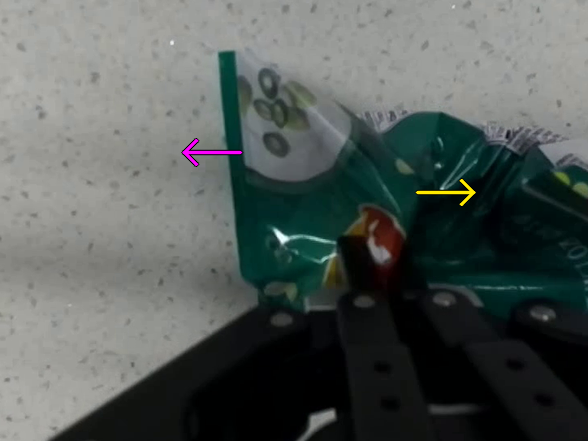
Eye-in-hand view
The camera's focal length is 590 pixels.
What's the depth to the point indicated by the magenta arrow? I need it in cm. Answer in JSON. {"answer_cm": 19.4}
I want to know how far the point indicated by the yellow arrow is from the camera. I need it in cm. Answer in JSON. {"answer_cm": 15.7}
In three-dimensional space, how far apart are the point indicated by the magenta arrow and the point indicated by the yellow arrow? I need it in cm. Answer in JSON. {"answer_cm": 9.2}
